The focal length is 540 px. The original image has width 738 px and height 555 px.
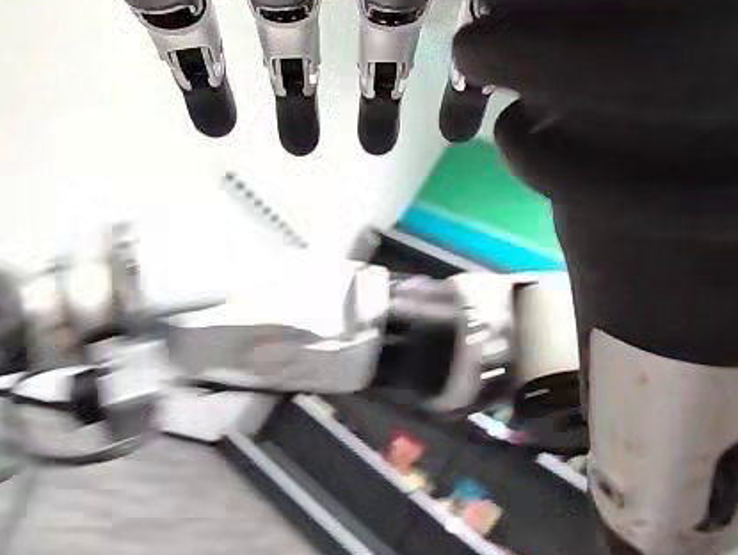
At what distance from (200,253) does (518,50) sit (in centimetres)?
25.0

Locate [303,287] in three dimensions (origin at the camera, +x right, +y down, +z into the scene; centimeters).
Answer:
(-3.6, 0.5, 28.8)

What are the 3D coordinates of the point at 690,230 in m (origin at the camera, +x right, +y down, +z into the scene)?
(0.046, -0.007, 0.079)

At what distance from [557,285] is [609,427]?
17.0 centimetres

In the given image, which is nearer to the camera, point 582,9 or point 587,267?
point 582,9

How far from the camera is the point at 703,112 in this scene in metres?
0.062

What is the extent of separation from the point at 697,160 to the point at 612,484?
0.107 m

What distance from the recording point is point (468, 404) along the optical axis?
0.293 metres

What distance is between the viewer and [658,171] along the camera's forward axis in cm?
7.7

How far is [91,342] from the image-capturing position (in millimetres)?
273

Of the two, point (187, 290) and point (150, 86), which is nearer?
point (187, 290)

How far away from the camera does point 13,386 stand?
0.271m

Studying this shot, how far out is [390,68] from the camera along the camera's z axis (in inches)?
6.33

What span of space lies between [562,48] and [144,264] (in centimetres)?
25.3

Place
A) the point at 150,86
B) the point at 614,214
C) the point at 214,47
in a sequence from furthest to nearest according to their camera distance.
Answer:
the point at 150,86 → the point at 214,47 → the point at 614,214

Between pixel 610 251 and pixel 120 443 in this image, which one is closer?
pixel 610 251

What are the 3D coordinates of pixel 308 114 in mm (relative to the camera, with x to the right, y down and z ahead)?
(-22, -58, 191)

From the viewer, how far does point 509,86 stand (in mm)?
69

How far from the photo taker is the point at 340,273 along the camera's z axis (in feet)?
0.975

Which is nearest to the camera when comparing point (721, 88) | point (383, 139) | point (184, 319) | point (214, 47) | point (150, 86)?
point (721, 88)

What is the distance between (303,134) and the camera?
0.195m

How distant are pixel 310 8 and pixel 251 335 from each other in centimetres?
17.7

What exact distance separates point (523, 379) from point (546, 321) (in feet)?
0.109
